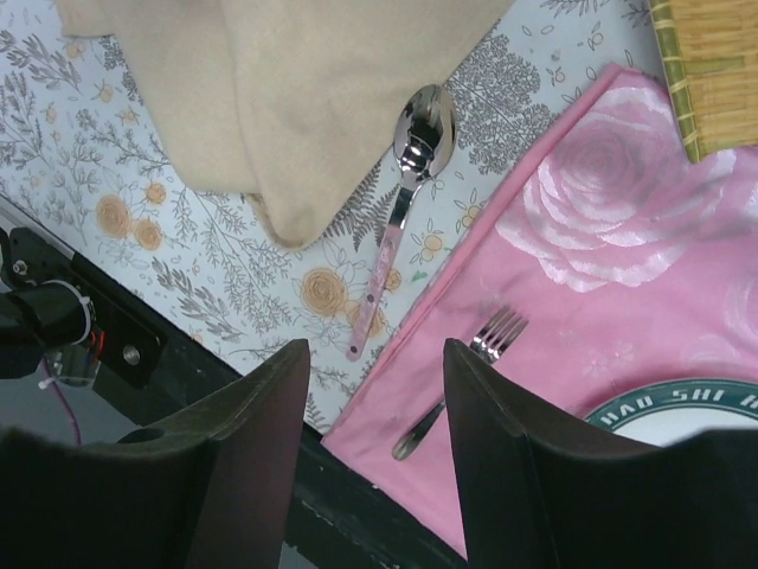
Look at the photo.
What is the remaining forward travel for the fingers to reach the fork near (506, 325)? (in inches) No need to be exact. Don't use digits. Four inches.
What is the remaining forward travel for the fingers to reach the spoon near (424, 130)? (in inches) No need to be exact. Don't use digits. Seven inches.
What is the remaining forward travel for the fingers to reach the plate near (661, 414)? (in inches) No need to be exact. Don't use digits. Two inches.
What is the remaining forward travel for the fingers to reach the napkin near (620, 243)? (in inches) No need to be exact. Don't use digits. Five inches.
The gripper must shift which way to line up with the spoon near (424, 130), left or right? Right.
